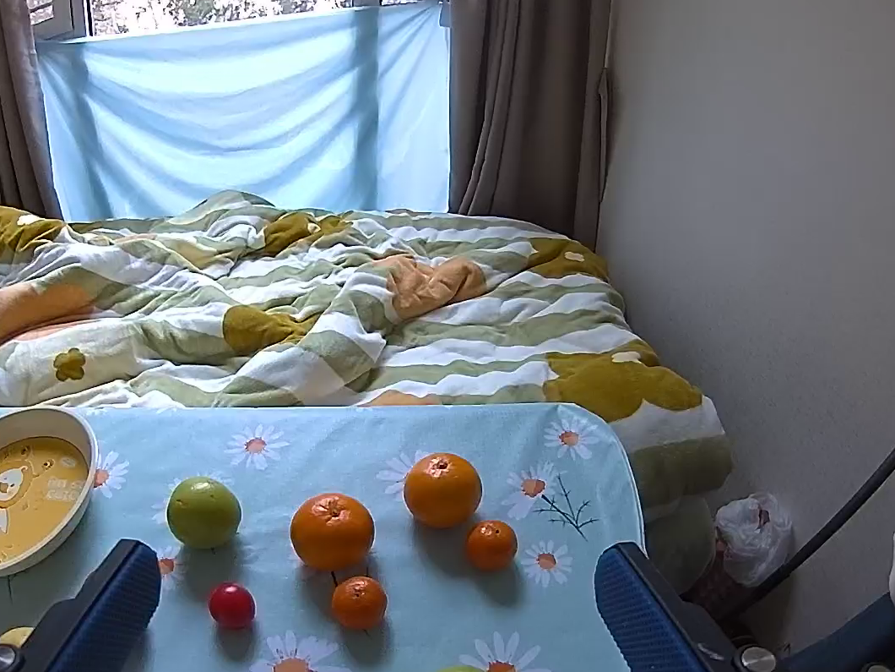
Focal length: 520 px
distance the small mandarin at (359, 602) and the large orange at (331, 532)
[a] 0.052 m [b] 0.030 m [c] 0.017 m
[a]
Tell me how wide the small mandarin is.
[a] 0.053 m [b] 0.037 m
[b]
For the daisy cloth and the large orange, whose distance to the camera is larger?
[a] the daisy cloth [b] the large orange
[a]
